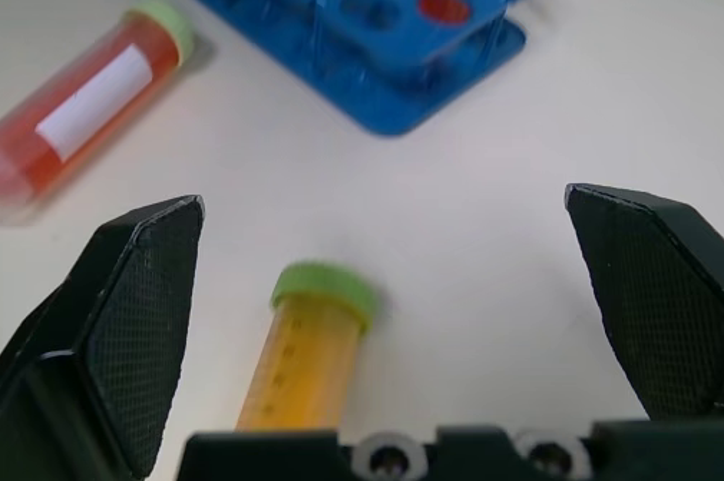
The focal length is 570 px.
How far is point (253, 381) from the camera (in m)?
0.177
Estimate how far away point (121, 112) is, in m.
0.238
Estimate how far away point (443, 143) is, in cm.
26.8
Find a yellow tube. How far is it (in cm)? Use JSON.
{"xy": [313, 345], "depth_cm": 17.7}
